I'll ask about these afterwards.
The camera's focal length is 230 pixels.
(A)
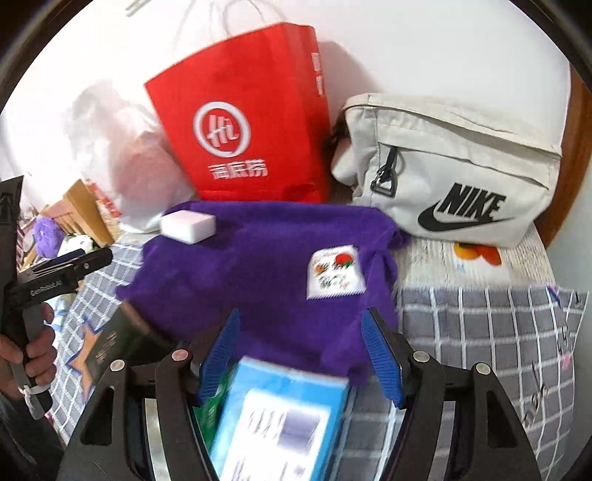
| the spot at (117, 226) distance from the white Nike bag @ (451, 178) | 98.1 centimetres |
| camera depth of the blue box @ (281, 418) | 13.2 centimetres |
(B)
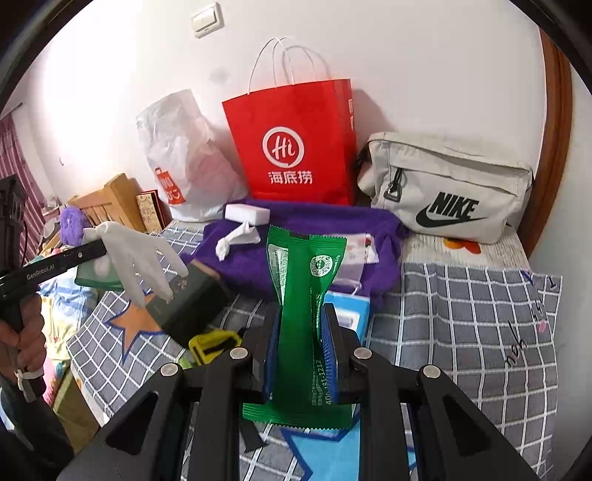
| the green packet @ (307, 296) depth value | 12.3 centimetres |
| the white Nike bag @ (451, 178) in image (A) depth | 20.5 centimetres |
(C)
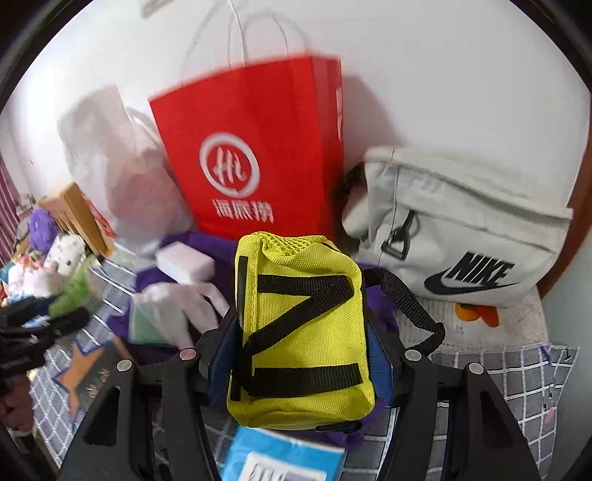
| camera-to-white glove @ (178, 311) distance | 23.0 centimetres |
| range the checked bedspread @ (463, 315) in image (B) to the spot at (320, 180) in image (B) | 34.3 centimetres |
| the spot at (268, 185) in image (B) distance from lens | 47.7 centimetres |
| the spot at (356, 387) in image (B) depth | 6.6 centimetres |
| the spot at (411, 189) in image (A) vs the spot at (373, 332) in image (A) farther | the spot at (411, 189) in image (A) |
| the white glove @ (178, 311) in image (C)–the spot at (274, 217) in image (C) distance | 16.6 centimetres |
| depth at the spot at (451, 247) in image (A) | 26.6 centimetres |
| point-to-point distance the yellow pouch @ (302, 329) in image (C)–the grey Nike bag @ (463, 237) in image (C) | 21.0 centimetres |
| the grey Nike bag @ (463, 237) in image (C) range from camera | 20.2 centimetres |
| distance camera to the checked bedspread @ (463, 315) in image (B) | 26.2 centimetres |
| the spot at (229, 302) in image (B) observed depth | 35.0 centimetres |
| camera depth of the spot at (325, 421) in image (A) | 12.7 centimetres |
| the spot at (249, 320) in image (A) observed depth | 24.5 centimetres |
